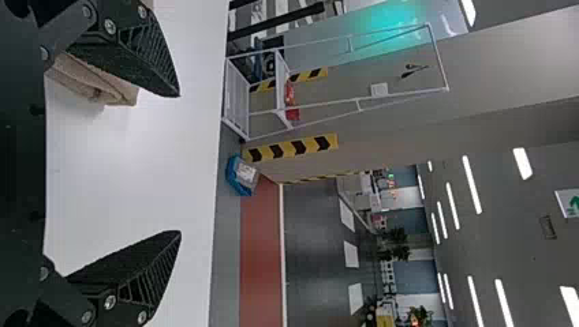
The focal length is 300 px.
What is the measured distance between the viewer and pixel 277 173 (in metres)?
2.83

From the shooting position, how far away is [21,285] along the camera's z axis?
103 mm

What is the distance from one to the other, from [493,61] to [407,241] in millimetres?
12705

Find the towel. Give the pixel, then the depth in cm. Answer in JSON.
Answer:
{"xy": [94, 81], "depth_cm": 32.6}

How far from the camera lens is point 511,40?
79.15 inches

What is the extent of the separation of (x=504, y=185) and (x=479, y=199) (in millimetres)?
1411

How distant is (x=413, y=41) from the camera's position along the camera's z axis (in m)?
2.28

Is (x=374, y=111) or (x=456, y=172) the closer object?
(x=374, y=111)

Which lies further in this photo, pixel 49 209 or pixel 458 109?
pixel 458 109

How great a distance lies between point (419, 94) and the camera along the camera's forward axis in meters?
2.11

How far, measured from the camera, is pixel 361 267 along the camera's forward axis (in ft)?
27.49

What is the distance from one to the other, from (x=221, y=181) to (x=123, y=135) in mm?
1769

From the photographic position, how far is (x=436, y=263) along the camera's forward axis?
41.926 ft

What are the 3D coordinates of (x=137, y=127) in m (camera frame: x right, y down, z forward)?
(-0.221, -0.049, 0.416)

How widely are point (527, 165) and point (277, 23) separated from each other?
128.57 inches

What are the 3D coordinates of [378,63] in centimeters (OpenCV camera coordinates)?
(66.7, -77.8, 231.9)

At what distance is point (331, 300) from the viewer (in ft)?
15.37

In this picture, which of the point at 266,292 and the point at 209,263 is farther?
the point at 266,292
